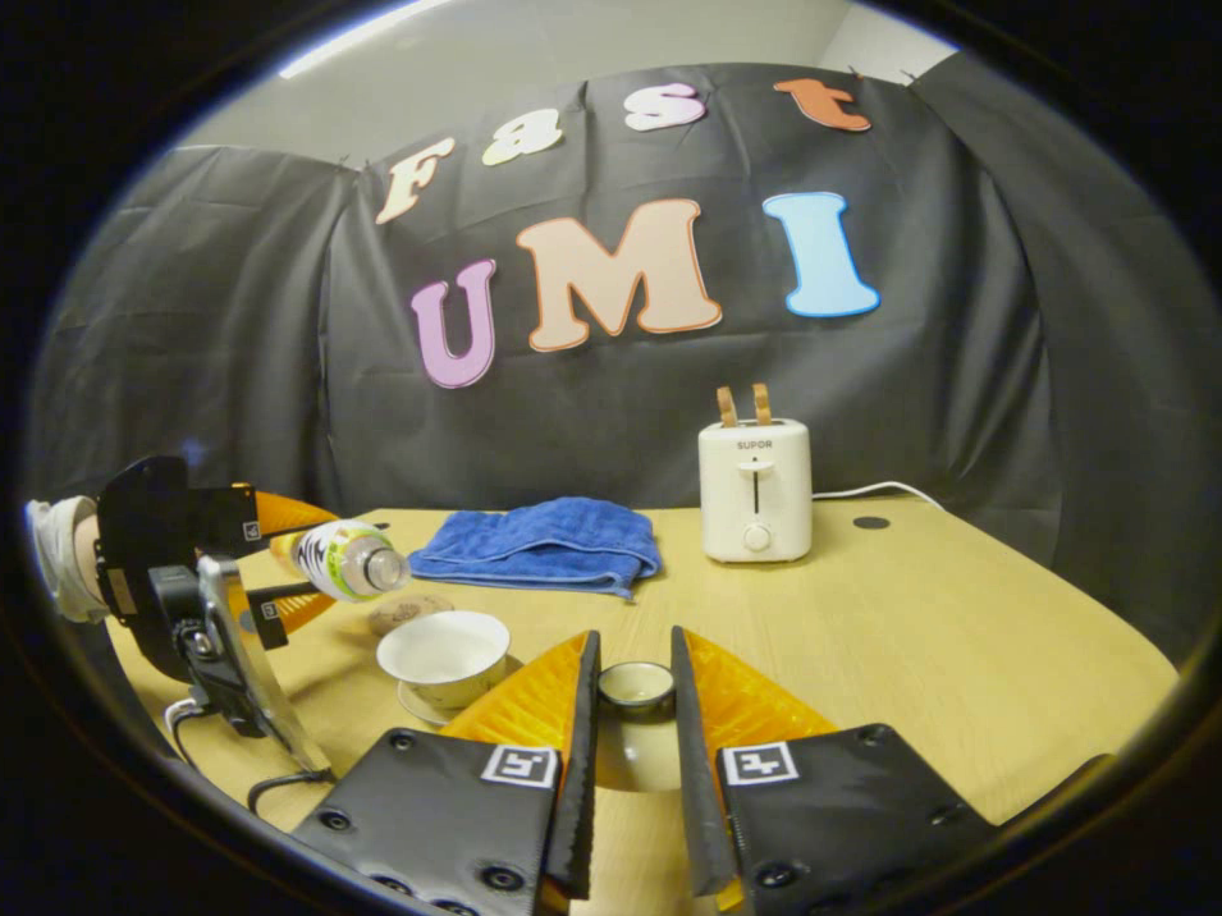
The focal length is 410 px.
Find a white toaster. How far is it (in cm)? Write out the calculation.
Location: (755, 456)
Endpoints: (701, 493), (810, 488)
Size in pixels = √((810 - 701)² + (493 - 488)²) = 109 px
Physical size ≈ 12.1 cm
Depth = focal length · physical size / size in pixels = 410 · 12.1 / 109 = 45.5 cm
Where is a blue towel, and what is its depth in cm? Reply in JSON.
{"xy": [572, 545], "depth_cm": 45.4}
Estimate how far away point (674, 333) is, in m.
0.727
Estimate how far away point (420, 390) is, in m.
0.921
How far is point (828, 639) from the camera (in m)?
0.273
